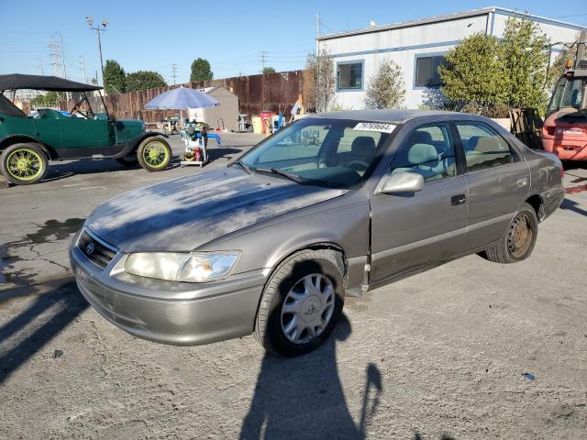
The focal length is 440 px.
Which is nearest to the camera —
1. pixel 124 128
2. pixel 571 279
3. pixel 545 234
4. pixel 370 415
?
pixel 370 415

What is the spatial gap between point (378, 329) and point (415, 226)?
811 millimetres

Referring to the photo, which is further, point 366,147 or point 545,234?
point 545,234

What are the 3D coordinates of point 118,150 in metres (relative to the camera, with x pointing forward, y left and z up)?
(11.00, 4.35, 1.73)

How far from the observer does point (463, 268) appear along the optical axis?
14.7 feet

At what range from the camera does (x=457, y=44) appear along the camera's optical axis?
62.2 feet

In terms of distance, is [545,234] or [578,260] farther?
[545,234]

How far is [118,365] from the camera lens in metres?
2.78

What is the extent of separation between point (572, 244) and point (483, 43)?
13497mm

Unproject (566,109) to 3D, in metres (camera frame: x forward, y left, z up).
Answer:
(11.16, -6.90, 2.79)

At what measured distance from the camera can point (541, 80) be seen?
1603 cm

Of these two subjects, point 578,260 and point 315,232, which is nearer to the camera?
point 315,232

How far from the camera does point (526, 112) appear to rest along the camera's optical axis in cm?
1438

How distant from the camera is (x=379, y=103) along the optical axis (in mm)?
21922

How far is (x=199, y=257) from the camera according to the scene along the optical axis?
247 centimetres

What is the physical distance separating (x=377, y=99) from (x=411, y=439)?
21313 millimetres

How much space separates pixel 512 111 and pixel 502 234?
12.4 m

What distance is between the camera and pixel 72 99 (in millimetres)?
11211

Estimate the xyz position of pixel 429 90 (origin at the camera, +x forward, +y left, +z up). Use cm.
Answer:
(2031, -627, 597)

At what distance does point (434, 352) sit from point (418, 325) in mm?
372

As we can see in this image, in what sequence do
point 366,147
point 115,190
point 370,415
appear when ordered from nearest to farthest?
point 370,415, point 366,147, point 115,190

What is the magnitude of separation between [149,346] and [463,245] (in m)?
2.65

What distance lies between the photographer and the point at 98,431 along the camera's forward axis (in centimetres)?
221
